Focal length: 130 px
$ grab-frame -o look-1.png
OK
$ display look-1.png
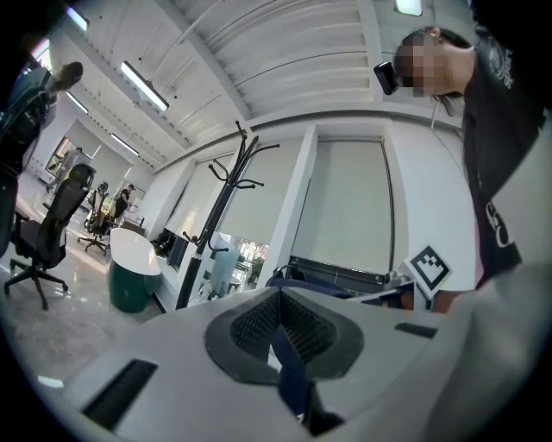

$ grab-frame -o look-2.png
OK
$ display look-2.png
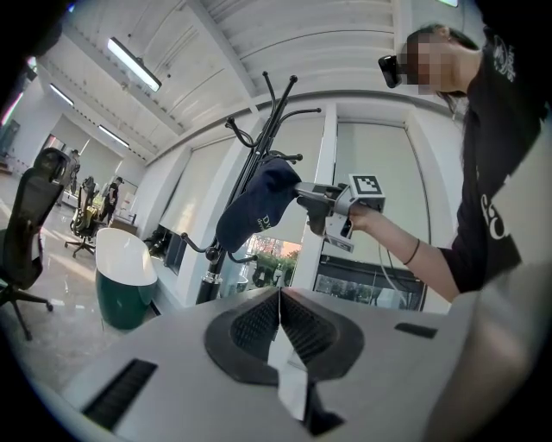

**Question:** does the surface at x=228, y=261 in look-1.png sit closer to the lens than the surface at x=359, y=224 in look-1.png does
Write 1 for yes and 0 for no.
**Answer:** 0

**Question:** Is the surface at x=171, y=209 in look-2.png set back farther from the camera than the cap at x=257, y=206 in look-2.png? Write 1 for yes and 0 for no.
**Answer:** 1

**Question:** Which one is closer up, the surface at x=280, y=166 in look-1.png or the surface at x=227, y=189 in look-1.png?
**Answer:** The surface at x=227, y=189 in look-1.png.

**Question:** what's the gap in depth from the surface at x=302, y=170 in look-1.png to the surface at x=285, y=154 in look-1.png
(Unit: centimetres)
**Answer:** 39 centimeters.

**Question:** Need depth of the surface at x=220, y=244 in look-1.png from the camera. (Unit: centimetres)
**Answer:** 165 centimeters.

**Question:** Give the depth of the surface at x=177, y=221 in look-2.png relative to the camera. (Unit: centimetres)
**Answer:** 162 centimeters.

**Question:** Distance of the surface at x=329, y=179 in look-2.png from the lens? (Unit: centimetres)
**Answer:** 75 centimeters.

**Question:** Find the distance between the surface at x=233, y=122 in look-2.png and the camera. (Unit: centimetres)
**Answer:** 29 centimeters.

